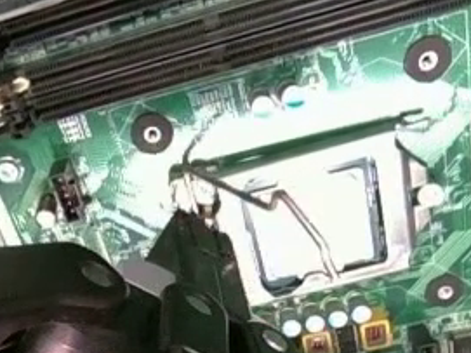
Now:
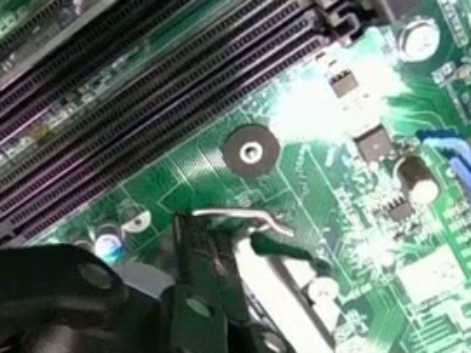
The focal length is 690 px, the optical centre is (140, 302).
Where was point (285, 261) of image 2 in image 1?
[411, 162]
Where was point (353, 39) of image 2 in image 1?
out of view
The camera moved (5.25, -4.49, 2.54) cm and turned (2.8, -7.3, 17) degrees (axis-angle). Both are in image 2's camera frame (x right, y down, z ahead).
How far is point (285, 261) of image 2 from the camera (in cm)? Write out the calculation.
In image 1: (411, 162)
Lens distortion: small
Corrected for the turn = (411, 162) rotated by (-2.8, 7.3, -17) degrees = (461, 100)
Parallax in x = 461 − 285 = 176 px
Pixels from centre = 461 − 140 = 321 px
Depth = (focal length × move right − pixels from centre × move ahead) / parallax = (690 × 5.25 − 321 × 2.54) / 176 = (3622.5 − 815.34) / 176 = 2807.16 / 176 = 15.9 cm
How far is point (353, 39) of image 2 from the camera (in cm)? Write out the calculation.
In image 1: out of view, so can't triangulate
Depth ≈ 11.9 cm
